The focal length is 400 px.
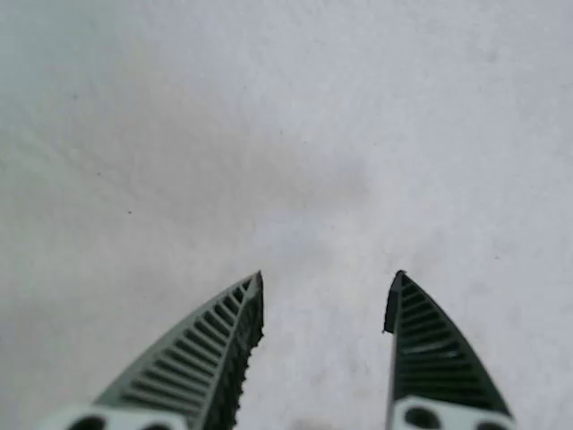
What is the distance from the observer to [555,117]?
6.99 inches

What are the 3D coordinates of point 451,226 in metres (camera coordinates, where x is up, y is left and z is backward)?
(-0.004, -0.069, -0.169)

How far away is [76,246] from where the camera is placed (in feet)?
0.494

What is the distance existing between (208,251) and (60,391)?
0.073 metres

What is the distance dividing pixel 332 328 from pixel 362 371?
21 mm

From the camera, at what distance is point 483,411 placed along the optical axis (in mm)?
71

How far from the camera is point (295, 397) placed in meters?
0.158

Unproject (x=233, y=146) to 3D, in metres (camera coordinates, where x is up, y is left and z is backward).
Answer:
(0.028, 0.021, -0.159)

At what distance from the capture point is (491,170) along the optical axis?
17.2 centimetres

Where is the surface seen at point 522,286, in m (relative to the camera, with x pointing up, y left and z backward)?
(-0.029, -0.100, -0.171)

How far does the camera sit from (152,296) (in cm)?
15.3

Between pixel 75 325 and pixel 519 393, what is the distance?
0.587 feet

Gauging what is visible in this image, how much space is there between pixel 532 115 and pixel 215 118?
0.136 meters

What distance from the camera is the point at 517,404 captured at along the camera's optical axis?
0.552 ft

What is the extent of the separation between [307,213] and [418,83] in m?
0.073

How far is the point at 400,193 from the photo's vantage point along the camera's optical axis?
0.548 feet

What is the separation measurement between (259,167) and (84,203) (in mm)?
67

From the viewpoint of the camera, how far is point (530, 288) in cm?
17.2
